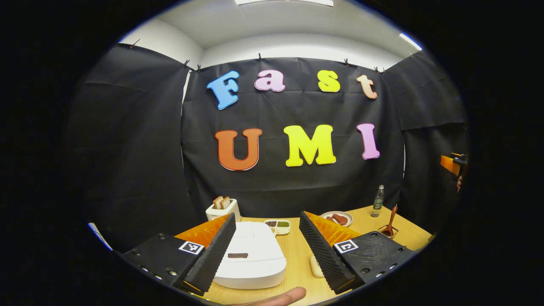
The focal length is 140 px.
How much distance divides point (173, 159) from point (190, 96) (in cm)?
56.4

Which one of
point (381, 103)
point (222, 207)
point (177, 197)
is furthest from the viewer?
point (381, 103)

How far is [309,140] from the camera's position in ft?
2.918

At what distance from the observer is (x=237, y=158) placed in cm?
88.3

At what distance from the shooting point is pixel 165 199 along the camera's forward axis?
61.7 centimetres

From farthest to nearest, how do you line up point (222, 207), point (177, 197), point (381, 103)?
point (381, 103) > point (177, 197) > point (222, 207)

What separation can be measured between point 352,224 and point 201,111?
4.220 feet

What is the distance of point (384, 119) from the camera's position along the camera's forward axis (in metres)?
0.809

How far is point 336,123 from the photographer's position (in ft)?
2.876

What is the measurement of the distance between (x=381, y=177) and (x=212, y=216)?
3.979 feet

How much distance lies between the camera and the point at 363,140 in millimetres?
835

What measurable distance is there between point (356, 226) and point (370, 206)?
31.4 centimetres

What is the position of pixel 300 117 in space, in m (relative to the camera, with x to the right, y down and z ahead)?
(0.196, -0.305, 0.890)

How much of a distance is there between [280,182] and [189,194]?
66.7 centimetres

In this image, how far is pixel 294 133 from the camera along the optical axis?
89.2 centimetres

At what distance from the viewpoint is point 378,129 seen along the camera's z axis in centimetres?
82.2

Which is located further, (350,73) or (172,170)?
(350,73)

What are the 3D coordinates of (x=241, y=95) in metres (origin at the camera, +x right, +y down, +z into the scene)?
(-0.219, -0.491, 0.873)

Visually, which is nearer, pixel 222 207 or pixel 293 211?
pixel 222 207

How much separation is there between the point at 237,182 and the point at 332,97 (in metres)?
0.981

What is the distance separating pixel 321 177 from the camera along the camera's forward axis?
865mm

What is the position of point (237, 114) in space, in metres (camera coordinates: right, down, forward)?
(-0.237, -0.322, 0.880)

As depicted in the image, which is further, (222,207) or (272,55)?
(272,55)
